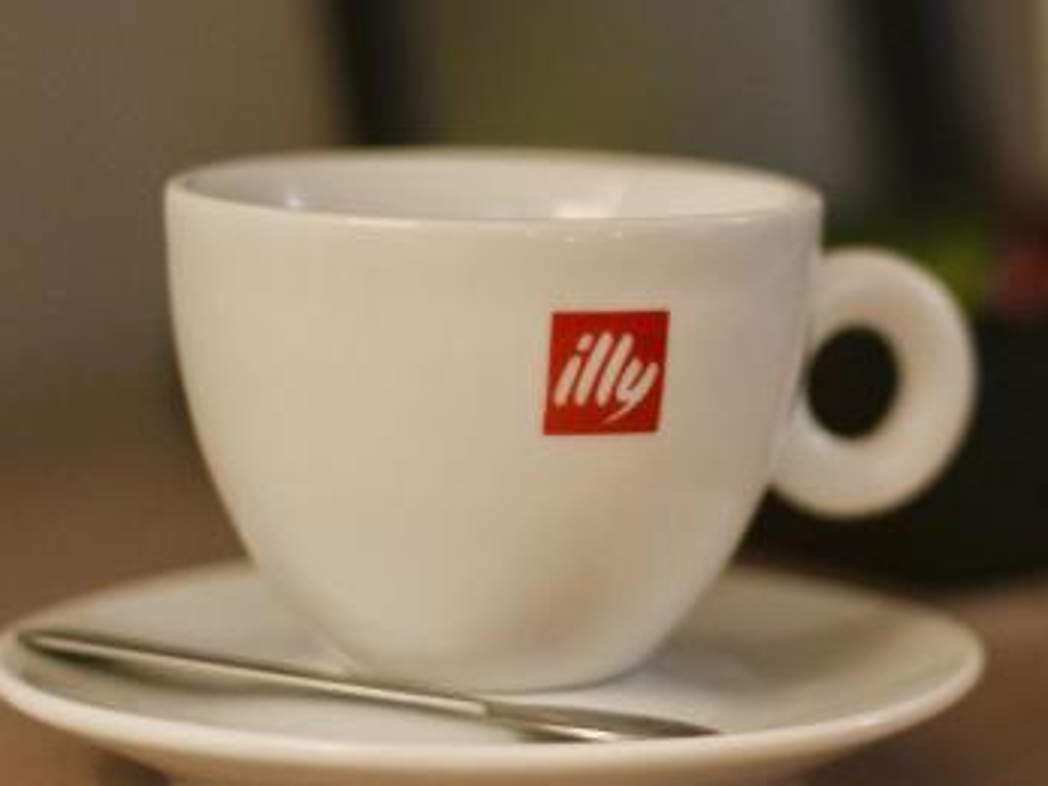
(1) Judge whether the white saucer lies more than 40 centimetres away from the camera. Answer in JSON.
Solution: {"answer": true}
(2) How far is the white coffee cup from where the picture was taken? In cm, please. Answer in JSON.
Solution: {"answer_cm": 54.9}
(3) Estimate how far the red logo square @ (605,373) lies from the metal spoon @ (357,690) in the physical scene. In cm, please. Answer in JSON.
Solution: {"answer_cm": 6.1}
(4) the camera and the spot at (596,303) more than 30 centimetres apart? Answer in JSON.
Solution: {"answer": true}
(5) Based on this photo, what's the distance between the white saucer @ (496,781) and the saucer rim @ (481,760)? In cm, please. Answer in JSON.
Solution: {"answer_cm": 0.6}
